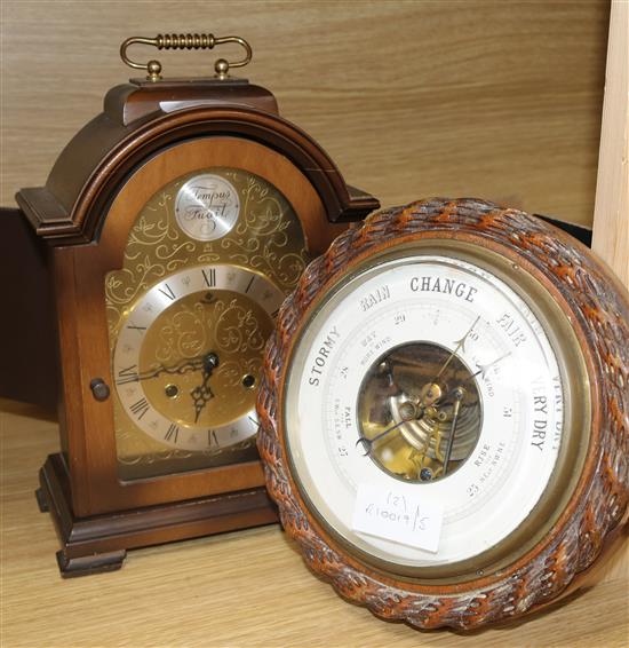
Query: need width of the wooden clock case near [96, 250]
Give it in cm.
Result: 17.2
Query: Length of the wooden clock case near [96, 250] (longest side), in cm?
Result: 29.0
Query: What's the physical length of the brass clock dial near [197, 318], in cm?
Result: 18.5
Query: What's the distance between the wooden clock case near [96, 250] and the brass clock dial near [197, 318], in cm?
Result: 7.7
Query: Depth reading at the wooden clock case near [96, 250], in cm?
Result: 88.5
